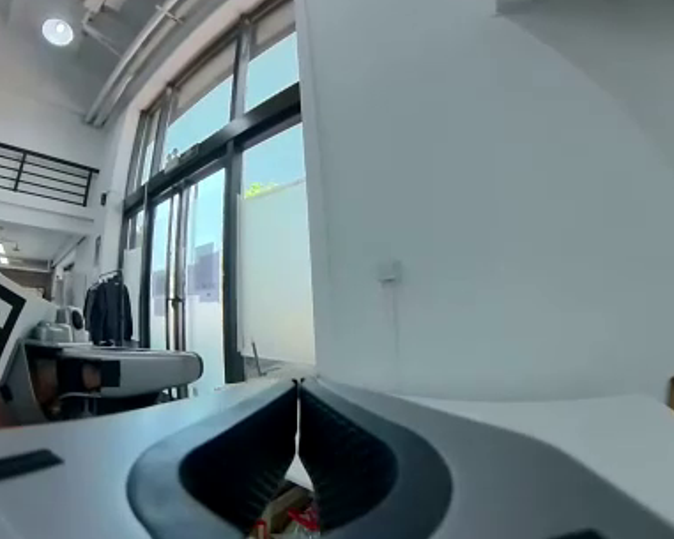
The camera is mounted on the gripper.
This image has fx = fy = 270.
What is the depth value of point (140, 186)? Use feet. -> 9.4 feet.
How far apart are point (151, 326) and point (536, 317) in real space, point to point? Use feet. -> 10.6 feet.
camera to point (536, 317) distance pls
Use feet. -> 2.7 feet.
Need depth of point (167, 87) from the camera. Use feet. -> 9.8 feet.
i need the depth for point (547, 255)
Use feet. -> 2.7 feet.
